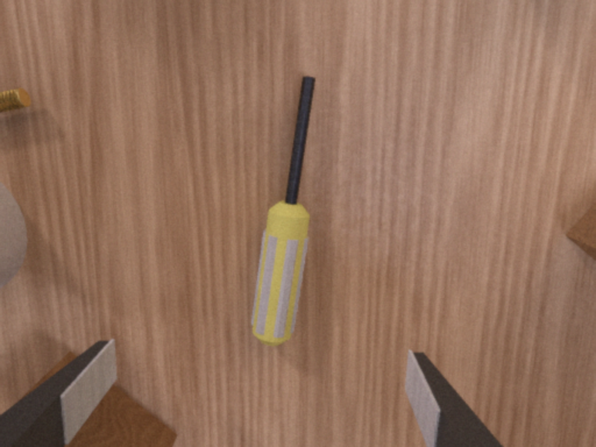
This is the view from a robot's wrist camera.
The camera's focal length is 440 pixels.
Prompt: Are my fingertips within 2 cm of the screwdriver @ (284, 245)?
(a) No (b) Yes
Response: a

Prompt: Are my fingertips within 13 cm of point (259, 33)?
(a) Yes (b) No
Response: a

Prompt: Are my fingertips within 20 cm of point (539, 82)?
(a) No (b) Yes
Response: b

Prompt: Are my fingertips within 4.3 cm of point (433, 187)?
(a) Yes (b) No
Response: b

